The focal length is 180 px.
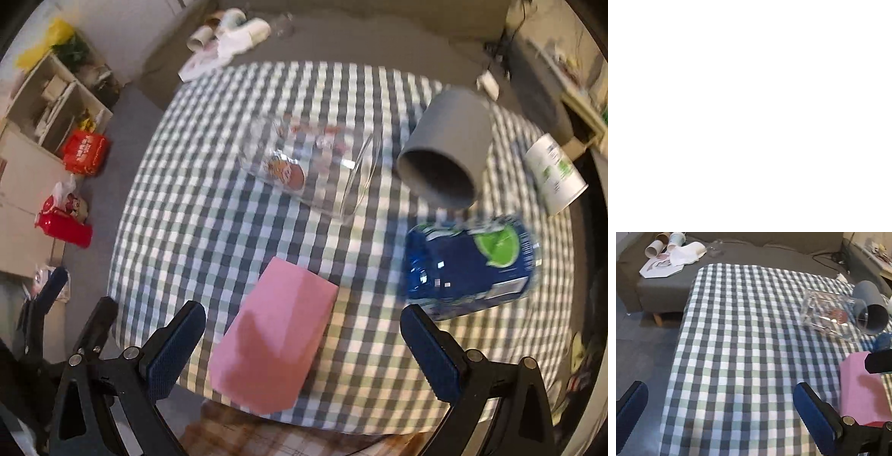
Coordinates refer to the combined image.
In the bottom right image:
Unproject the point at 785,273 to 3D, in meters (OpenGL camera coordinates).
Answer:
(0.075, 0.155, -0.367)

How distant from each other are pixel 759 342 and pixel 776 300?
0.103 metres

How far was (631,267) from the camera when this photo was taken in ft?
1.829

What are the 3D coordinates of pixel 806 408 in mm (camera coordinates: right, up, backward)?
(32, -38, -97)

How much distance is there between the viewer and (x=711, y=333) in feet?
0.748

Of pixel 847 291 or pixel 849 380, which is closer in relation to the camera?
pixel 849 380

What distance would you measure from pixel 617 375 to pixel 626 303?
0.350 metres

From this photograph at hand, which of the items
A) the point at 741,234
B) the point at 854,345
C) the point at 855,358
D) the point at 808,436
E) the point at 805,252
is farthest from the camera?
the point at 805,252

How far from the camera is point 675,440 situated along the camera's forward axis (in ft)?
0.458

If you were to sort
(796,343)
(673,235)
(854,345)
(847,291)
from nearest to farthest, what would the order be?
(796,343)
(854,345)
(847,291)
(673,235)

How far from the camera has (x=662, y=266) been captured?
655 mm

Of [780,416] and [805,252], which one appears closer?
[780,416]

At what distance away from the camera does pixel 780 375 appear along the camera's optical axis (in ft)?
0.687

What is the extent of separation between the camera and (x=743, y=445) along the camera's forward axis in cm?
15.3

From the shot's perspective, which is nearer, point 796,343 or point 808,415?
point 808,415

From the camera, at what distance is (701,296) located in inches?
10.59

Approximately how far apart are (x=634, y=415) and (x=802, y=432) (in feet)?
0.529

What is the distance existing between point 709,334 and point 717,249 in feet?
2.301

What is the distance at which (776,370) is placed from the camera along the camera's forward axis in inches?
8.36

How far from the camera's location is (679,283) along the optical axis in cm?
62.3

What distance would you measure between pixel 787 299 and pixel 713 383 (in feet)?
0.661

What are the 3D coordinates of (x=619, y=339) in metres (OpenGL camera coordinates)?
(-0.704, 0.012, -0.733)

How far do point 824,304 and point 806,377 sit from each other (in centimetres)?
10.2
